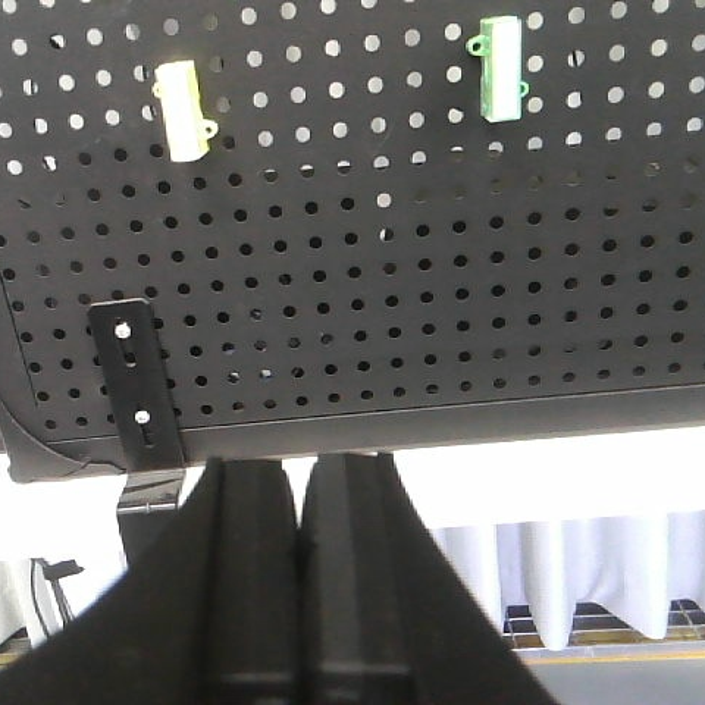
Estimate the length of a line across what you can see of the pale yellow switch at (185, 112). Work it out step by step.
Actual size ≈ 3.8 cm
Endpoints: (172, 63), (198, 159)
Size in pixels = sqrt((198 - 172)^2 + (159 - 63)^2) = 99 px
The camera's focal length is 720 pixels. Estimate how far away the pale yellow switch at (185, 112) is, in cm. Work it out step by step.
Depth = focal length * actual size / size in pixels = 720 * 3.8 / 99 = 27.6 cm
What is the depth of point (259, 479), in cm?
10.2
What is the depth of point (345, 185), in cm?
31.8
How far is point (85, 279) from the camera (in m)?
0.339
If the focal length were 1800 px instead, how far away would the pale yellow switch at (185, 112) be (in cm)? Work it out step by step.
Depth = focal length * actual size / size in pixels = 1800 * 3.8 / 99 = 69.1 cm
